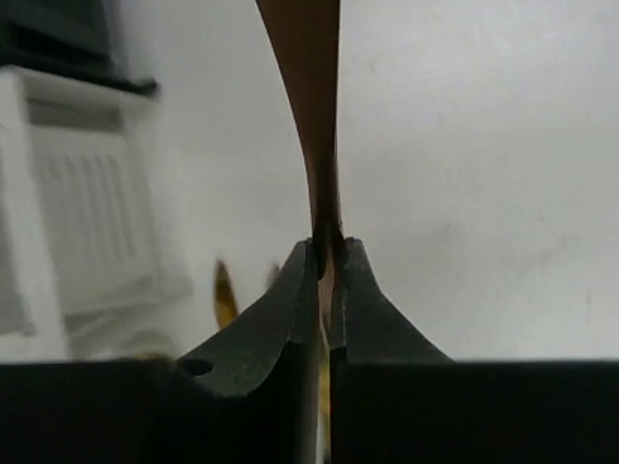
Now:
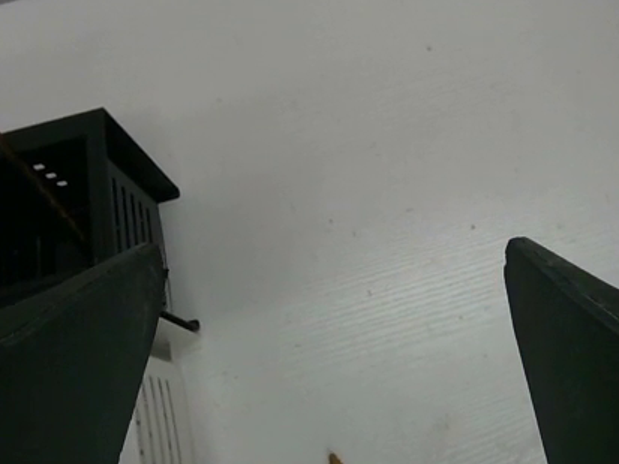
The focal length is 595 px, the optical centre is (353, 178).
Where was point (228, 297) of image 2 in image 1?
[195, 56]
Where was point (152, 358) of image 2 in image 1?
[91, 130]
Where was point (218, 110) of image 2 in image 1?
out of view
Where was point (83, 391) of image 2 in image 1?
on the gripper
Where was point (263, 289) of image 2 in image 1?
[238, 51]
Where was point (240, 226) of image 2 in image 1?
out of view
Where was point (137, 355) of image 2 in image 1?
on the gripper
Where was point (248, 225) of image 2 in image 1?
out of view
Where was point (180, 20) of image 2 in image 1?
out of view
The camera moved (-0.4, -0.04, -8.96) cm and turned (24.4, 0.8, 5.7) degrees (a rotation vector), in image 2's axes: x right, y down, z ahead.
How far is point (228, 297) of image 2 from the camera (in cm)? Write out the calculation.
Same point in image 1: (195, 56)
Lens distortion: small
Without the rotation = (195, 56) rotated by (-24.4, -0.8, -5.7) degrees = (186, 330)
Shift in x = 186 - 228 = -42 px
Pixels from centre = 186 - 353 = -167 px
Depth = (focal length * move right - pixels from centre * move ahead) / shift = (595 * (-0.4) - (-167) * (-8.96)) / (-42) = (-238 - 1496.32) / (-42) = -1734.32 / (-42) = 41.3 cm
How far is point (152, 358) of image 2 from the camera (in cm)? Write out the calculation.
Same point in image 1: (91, 130)
Lens distortion: small
Without the rotation = (91, 130) rotated by (-24.4, -0.8, -5.7) degrees = (72, 422)
Shift in x = 72 - 152 = -80 px
Pixels from centre = 72 - 353 = -281 px
Depth = (focal length * move right - pixels from centre * move ahead) / shift = (595 * (-0.4) - (-281) * (-8.96)) / (-80) = (-238 - 2517.76) / (-80) = -2755.76 / (-80) = 34.4 cm
